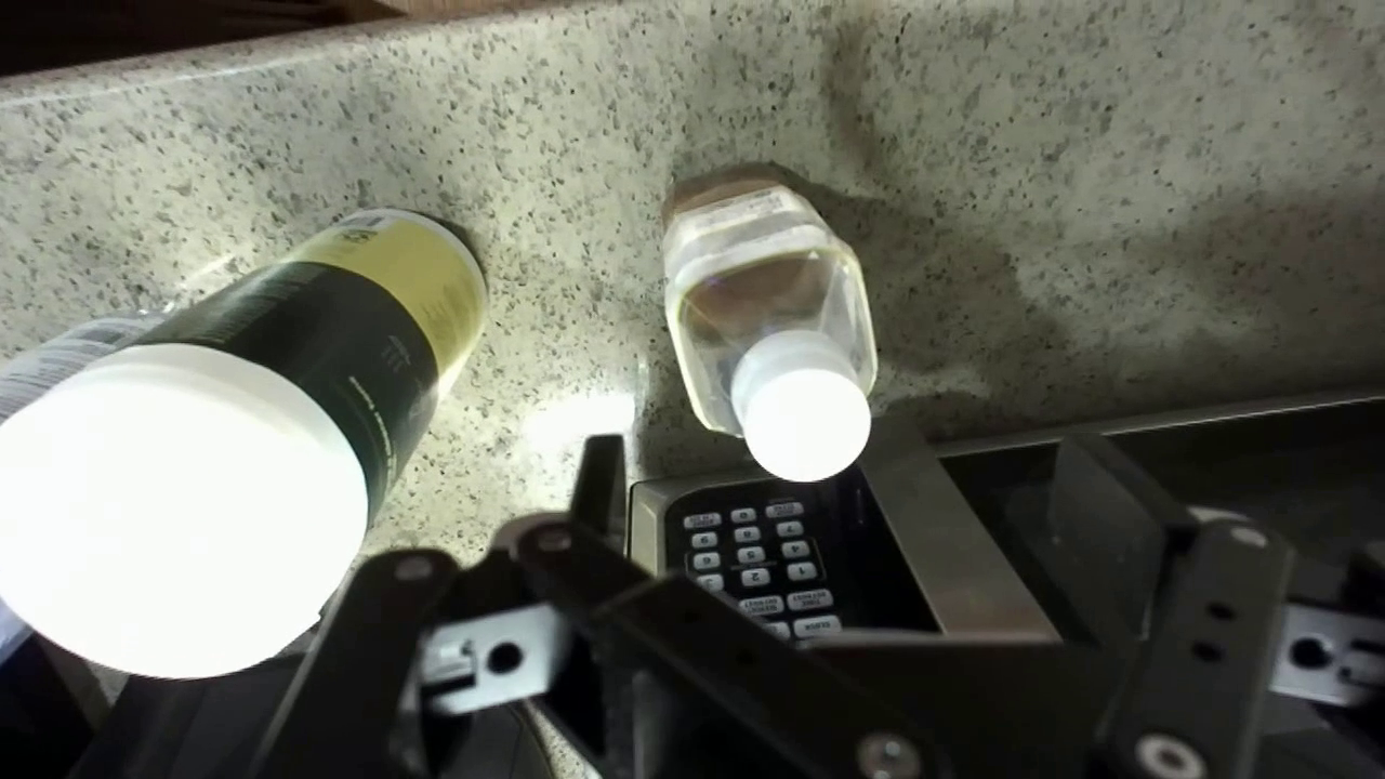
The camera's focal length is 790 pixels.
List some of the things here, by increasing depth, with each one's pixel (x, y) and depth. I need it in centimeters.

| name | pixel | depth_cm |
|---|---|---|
| clear plastic bottle | [767, 308] | 21.6 |
| black and yellow canister | [377, 316] | 26.6 |
| clear plastic bottle | [31, 373] | 29.9 |

